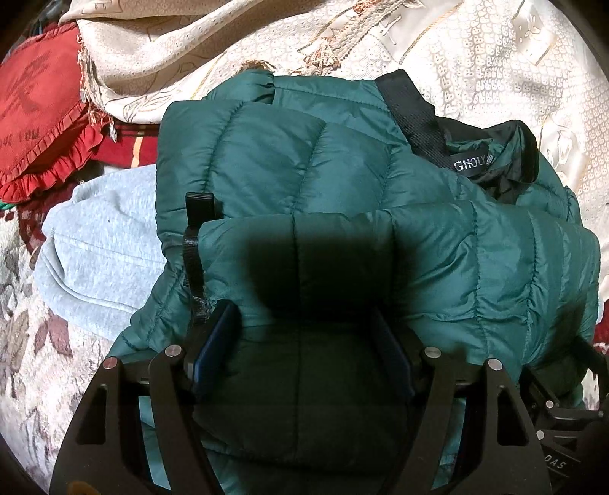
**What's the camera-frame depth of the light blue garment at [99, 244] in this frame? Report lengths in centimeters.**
roughly 14.6 centimeters

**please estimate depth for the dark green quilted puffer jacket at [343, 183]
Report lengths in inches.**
roughly 4.6 inches

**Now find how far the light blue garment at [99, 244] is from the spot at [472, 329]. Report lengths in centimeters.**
roughly 27.5 centimeters

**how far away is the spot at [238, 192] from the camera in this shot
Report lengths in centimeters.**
roughly 11.3 centimeters

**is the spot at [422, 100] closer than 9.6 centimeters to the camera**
no

